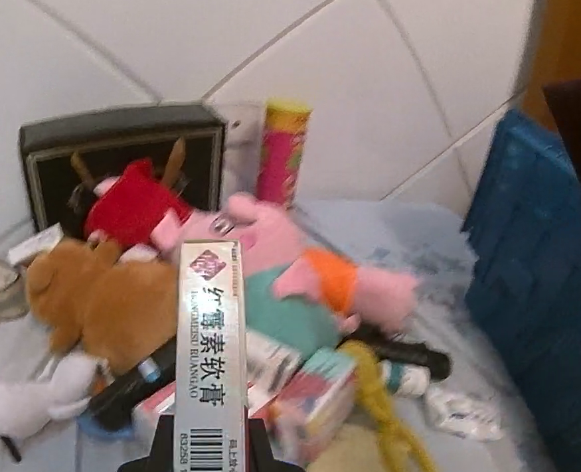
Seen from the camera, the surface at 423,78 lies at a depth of 754mm.
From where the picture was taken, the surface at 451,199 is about 966mm away.
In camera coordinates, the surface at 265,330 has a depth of 358mm.
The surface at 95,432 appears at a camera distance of 313mm.
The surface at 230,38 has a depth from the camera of 599mm.
